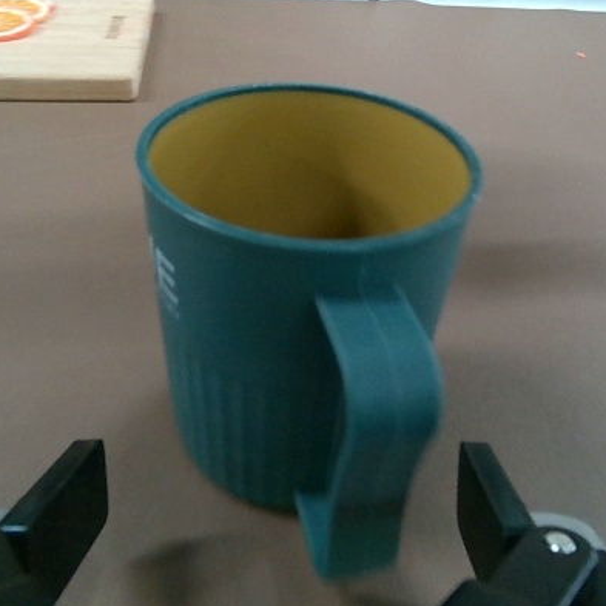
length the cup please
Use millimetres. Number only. 120
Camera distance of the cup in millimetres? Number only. 119
